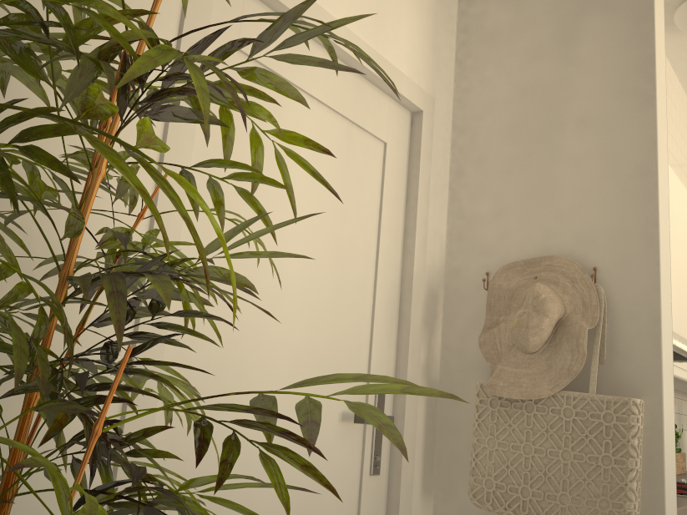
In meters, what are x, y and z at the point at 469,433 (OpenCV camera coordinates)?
(0.34, 0.48, 2.03)

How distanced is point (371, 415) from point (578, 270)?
134 cm

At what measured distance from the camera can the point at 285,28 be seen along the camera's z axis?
738 millimetres

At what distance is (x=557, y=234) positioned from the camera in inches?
78.8

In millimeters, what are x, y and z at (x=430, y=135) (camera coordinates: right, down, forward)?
(253, -355, 2140)

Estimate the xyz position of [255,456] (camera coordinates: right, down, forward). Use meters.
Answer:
(-0.18, 0.41, 1.54)

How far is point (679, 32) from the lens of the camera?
10.8 ft

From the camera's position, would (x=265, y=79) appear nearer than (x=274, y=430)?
No

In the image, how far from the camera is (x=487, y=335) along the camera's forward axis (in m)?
2.00

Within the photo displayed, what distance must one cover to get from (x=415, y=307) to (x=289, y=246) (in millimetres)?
500

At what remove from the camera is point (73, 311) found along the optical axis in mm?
1168

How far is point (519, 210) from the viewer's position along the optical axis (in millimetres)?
2082

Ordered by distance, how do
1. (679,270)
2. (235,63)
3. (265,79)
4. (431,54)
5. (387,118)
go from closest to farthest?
(265,79)
(235,63)
(387,118)
(431,54)
(679,270)

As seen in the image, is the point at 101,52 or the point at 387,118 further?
the point at 387,118

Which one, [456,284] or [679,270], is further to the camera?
[679,270]

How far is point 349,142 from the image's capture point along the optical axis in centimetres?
188

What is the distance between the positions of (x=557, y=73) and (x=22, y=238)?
156 cm

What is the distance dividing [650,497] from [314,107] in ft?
3.99

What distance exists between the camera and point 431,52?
2.20m

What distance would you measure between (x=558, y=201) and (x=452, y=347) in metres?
0.51

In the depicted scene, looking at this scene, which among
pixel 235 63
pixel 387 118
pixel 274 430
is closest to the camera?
pixel 274 430

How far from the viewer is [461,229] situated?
2.18 meters

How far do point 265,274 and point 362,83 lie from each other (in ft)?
2.08
